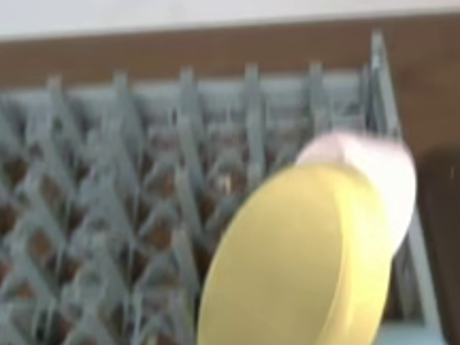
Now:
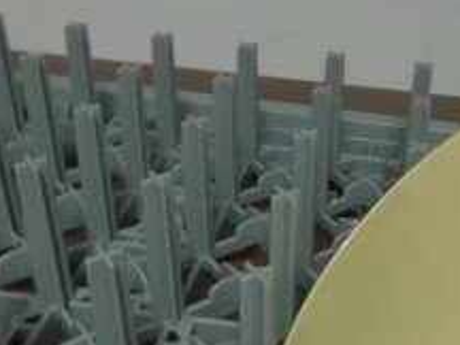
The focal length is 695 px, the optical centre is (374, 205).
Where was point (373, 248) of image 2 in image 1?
[235, 261]
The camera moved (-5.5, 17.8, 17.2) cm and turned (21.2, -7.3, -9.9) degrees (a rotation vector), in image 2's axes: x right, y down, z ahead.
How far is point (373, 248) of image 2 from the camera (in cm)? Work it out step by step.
In image 1: (235, 261)
Lens distortion: small
Corrected for the turn = (235, 261) rotated by (-21.2, 7.3, 9.9) degrees = (285, 516)
Shift in y = 516 − 248 = 268 px
Pixels from centre = 516 − 205 = 311 px
Depth = (focal length × move down − pixels from centre × move ahead) / shift = (695 × 17.8 − 311 × 17.2) / 268 = (12371 − 5349.2) / 268 = 7021.8 / 268 = 26.2 cm
